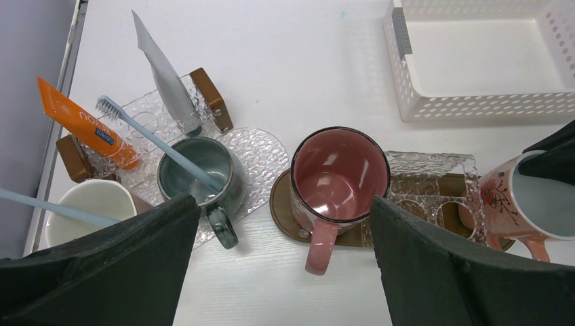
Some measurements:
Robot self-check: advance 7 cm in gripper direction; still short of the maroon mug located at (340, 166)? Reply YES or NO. YES
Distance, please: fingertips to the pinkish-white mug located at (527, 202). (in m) About 0.284 m
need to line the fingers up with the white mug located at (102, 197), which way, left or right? Left
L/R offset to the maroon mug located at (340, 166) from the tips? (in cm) 5.8 cm to the right
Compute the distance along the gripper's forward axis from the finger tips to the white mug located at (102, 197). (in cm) About 7.6 cm
